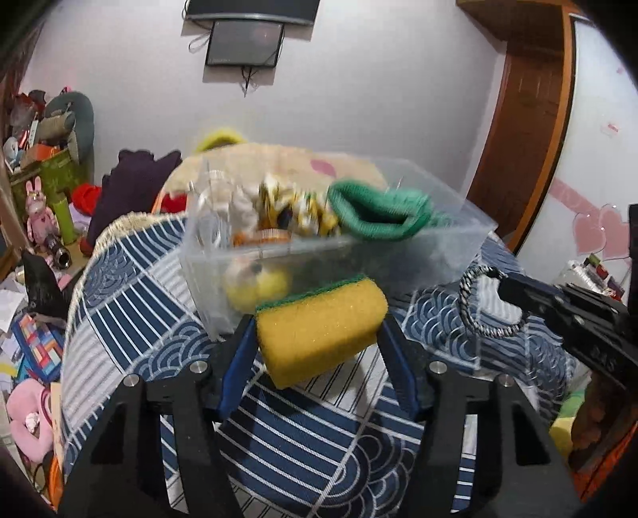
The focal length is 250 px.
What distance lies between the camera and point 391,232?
126mm

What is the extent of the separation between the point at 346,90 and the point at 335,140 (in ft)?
1.17

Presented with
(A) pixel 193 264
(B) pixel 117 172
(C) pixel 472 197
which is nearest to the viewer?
(A) pixel 193 264

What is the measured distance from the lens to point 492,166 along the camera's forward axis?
67.10 inches

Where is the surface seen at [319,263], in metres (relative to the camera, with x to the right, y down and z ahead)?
(0.000, 0.003, 0.141)

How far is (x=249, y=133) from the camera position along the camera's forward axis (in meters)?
1.30

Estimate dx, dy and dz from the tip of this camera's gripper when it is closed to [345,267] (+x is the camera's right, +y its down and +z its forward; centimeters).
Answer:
(1.7, -2.9, 2.2)

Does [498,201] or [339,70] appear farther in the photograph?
[498,201]

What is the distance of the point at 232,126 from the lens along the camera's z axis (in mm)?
1240

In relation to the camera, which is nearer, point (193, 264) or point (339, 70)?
point (193, 264)

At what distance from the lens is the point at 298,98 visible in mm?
1248

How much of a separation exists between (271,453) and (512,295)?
7.19 inches

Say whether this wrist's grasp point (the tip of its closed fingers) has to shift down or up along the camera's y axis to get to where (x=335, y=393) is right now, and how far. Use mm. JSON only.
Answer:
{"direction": "down", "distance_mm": 51}

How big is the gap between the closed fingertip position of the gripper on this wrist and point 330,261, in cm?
3.5

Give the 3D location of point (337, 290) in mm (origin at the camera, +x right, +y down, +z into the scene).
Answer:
(9, 16, 120)

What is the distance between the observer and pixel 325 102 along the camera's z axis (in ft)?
4.29

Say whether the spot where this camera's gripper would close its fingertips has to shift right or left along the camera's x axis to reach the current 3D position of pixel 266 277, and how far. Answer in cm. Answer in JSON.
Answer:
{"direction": "left", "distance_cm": 2.9}

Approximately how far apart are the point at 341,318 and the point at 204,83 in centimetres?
150.9

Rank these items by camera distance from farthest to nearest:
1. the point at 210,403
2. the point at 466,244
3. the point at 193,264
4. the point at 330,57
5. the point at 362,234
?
the point at 330,57 → the point at 466,244 → the point at 362,234 → the point at 193,264 → the point at 210,403

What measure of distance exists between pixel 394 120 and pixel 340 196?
1.74 metres

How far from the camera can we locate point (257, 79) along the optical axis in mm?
1097

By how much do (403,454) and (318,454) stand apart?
0.170ft

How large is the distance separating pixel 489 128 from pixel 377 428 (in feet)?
8.36

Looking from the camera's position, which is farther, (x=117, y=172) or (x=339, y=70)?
(x=339, y=70)

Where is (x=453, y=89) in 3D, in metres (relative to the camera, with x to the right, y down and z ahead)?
(1.084, -1.359, 1.414)

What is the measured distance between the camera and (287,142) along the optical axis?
4.637 feet

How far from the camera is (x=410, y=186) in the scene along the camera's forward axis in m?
0.30
